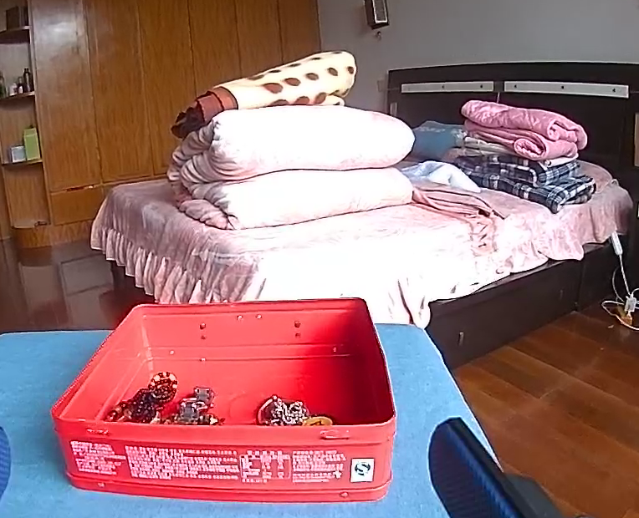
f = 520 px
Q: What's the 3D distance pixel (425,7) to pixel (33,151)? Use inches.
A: 111.5 in
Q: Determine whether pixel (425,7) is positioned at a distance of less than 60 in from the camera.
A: No
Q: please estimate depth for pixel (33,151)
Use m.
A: 3.107 m
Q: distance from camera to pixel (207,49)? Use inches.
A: 139.9 in
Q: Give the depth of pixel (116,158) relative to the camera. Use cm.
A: 336.3 cm
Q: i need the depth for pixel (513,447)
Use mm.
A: 1163 mm
